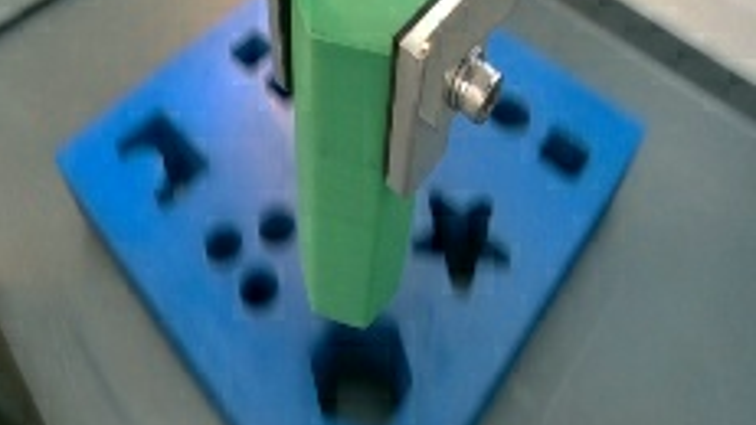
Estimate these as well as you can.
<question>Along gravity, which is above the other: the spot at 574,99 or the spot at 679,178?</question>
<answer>It's the spot at 574,99.</answer>
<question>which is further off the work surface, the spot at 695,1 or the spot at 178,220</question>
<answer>It's the spot at 695,1.</answer>
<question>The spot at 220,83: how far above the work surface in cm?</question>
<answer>It's 5.0 centimetres up.</answer>
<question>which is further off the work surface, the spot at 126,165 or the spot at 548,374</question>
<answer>It's the spot at 126,165.</answer>
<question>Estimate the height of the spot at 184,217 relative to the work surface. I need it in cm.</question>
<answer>Its height is 5.0 centimetres.</answer>
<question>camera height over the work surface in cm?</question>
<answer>The camera is at 24.9 centimetres.</answer>
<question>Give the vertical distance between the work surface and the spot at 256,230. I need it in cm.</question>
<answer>Its height is 4.9 centimetres.</answer>
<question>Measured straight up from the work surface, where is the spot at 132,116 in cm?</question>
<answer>Its height is 5.0 centimetres.</answer>
